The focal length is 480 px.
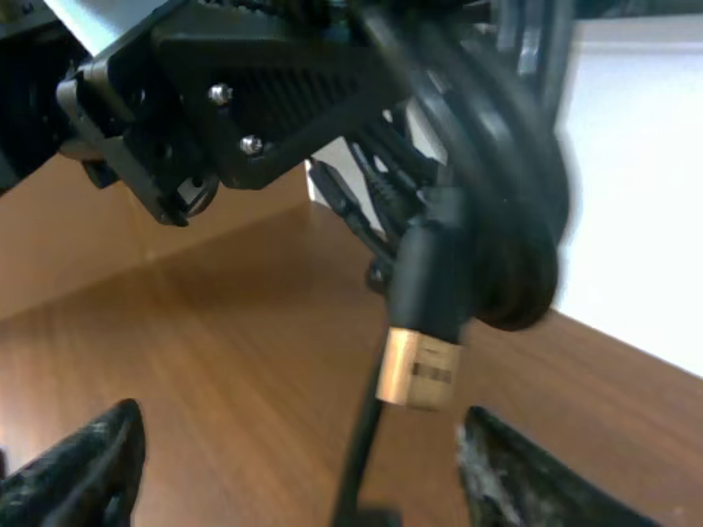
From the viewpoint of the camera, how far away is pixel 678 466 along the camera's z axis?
20.22 inches

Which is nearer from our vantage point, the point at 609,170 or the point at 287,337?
the point at 609,170

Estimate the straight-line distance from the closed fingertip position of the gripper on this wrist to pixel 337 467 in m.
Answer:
0.48

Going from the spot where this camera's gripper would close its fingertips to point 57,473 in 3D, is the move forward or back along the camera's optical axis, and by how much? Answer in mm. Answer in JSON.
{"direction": "back", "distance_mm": 32}

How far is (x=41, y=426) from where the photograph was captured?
610mm

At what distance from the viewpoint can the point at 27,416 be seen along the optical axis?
0.63 m

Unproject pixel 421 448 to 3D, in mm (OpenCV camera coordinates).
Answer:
(77, 210, 549)

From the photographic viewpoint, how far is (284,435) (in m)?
0.57

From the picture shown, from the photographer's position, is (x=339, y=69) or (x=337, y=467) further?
(x=337, y=467)

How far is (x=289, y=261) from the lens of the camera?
3.116 feet

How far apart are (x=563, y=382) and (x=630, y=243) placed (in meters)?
0.19

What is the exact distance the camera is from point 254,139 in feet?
0.53

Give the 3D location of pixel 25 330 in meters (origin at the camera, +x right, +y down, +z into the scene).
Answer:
(-0.594, 0.122, 0.810)

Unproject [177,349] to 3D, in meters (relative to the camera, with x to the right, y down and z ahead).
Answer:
(-0.276, 0.136, 0.732)

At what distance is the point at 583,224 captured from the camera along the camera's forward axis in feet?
2.17

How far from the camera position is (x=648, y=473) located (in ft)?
1.66

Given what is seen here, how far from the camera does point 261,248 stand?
1.00 m

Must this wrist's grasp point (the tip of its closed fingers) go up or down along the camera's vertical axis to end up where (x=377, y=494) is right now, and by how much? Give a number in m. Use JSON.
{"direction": "down", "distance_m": 0.208}

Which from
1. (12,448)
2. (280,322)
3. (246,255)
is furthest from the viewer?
(246,255)

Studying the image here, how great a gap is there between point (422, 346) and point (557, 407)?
0.58 metres

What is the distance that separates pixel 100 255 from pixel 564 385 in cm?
85.2

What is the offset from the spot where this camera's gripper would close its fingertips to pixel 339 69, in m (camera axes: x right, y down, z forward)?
(0.005, -0.090, 0.042)

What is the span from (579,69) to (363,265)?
1.534ft

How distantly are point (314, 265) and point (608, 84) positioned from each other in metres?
0.55

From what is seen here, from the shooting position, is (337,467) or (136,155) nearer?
(136,155)

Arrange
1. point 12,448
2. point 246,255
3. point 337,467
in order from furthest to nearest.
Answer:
point 246,255
point 12,448
point 337,467

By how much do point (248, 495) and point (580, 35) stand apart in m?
0.65
